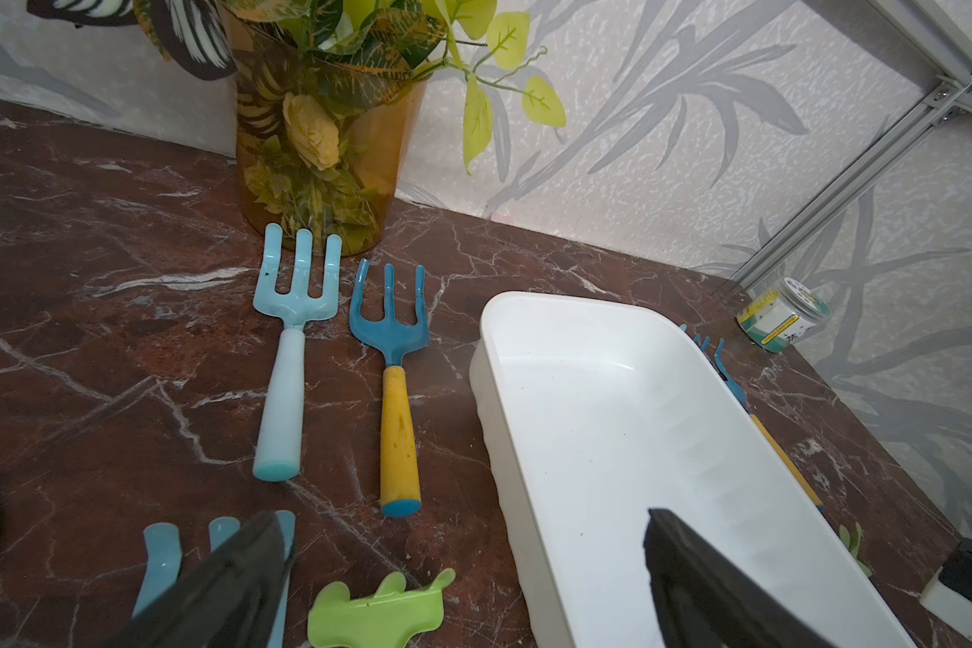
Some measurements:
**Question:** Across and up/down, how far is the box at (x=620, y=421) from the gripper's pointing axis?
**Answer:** 15.6 cm right; 15.8 cm down.

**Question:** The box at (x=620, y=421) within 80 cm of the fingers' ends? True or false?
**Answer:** True.

